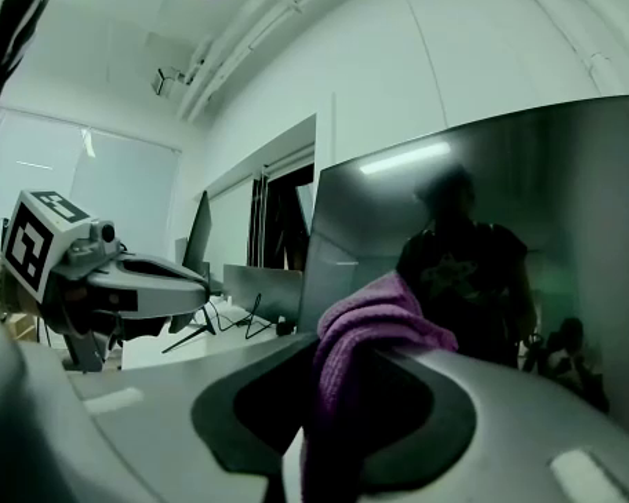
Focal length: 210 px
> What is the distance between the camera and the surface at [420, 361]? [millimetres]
70 millimetres
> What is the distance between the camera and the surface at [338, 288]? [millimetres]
287 millimetres
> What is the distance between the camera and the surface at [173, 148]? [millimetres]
2219 millimetres
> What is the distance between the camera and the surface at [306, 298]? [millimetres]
327 millimetres
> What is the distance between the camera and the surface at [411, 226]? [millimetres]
227 millimetres
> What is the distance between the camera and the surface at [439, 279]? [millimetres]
195 millimetres
